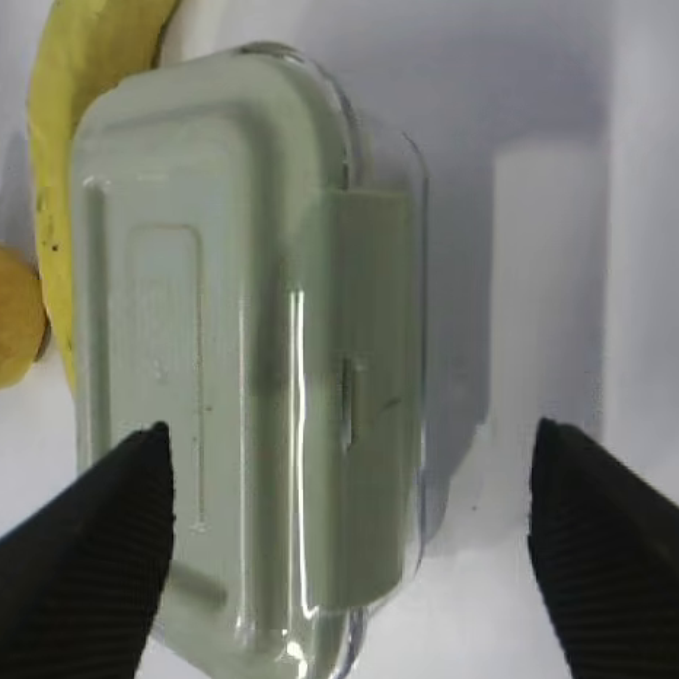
tcp to the banana @ x=96, y=42 along the approach axis, how far
I need it in centimeters.
Answer:
The along-axis distance from the fingertips to the banana @ x=96, y=42 works out to 16.6 centimetres.
left/right distance from the fingertips to the banana @ x=96, y=42
I need it in centimeters.
Answer:
Relative to the jaws, the side-to-side position of the banana @ x=96, y=42 is 8.2 centimetres to the left.
vertical offset, wrist-cam image, gripper line to the banana @ x=96, y=42
I need it in centimeters.
Answer:
In the gripper's frame, the banana @ x=96, y=42 sits relative to its pointing line, up or down, at 5.9 centimetres up.
